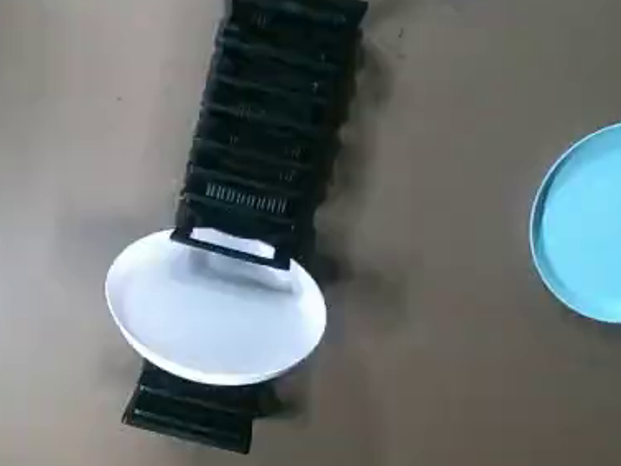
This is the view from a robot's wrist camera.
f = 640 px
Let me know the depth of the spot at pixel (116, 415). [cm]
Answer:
~63.3 cm
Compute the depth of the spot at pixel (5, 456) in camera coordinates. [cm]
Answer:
~63.3 cm
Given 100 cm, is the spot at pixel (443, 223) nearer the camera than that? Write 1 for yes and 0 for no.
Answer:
1
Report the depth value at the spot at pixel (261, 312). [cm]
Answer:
~55.5 cm
